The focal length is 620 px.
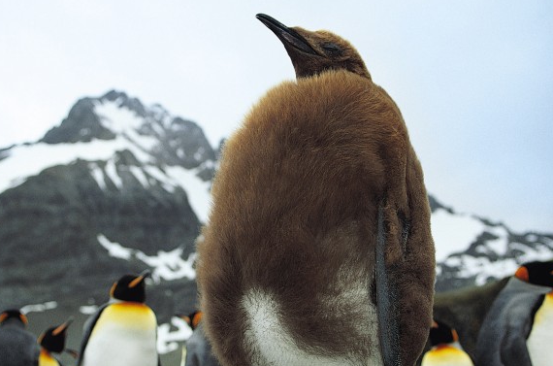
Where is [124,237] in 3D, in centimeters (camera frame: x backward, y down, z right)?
(-1687, 147, -412)

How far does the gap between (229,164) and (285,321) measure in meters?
0.35

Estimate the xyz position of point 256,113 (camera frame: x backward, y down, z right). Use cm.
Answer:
(-132, -15, -4)

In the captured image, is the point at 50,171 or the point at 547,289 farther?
the point at 50,171

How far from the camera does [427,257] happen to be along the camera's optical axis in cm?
129

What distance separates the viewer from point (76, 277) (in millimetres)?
15847

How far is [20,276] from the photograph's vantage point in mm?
15530

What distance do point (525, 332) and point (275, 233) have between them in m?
2.72

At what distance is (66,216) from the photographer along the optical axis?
1645 centimetres

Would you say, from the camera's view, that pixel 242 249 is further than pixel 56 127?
No

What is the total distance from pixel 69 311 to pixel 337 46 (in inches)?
579

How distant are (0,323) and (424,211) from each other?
3.81 m

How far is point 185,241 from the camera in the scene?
16.9 metres

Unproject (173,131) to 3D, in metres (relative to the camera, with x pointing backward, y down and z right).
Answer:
(-19.85, -1.63, -3.28)

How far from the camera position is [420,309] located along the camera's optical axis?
124cm

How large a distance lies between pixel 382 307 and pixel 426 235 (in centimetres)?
22

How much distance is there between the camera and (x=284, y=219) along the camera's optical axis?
1.19 meters

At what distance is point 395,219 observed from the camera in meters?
1.21

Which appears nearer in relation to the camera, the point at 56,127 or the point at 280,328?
the point at 280,328

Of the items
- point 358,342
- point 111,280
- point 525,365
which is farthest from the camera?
point 111,280

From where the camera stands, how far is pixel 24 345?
12.7 feet

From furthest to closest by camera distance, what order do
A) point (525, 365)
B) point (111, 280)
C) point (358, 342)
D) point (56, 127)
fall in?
1. point (56, 127)
2. point (111, 280)
3. point (525, 365)
4. point (358, 342)

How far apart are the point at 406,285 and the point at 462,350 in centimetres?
302
